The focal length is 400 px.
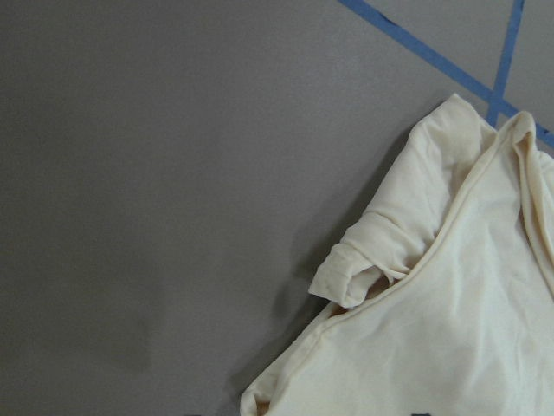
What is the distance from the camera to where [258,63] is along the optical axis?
0.205m

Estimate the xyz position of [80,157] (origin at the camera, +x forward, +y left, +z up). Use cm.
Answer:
(17.3, 8.5, 2.3)

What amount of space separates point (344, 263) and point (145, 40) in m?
0.139

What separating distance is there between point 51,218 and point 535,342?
0.947 feet

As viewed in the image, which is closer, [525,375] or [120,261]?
[120,261]

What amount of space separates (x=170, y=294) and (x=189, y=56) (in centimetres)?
11.2

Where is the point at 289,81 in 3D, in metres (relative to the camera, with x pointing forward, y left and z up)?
(0.211, -0.006, 0.067)

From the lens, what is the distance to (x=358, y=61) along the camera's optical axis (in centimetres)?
22.8

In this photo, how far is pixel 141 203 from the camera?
0.181 metres

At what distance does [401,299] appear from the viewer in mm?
199

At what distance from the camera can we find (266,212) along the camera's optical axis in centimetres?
20.2

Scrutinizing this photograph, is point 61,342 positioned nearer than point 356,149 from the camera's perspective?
Yes

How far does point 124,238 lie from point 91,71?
75mm

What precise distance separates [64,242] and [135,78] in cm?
7.9

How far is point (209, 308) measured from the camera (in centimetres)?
18.9

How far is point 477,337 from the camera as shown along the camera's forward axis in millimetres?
215

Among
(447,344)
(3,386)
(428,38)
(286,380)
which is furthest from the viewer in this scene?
(428,38)

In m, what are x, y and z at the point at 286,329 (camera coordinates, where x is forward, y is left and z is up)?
(0.204, -0.005, -0.060)

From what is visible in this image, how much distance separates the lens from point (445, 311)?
0.682ft

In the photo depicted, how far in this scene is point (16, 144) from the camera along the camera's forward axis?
0.165m

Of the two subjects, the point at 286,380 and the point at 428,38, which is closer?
the point at 286,380

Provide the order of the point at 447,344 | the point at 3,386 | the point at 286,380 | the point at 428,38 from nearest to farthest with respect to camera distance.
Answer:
the point at 3,386
the point at 286,380
the point at 447,344
the point at 428,38

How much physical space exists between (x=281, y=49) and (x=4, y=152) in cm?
13.6
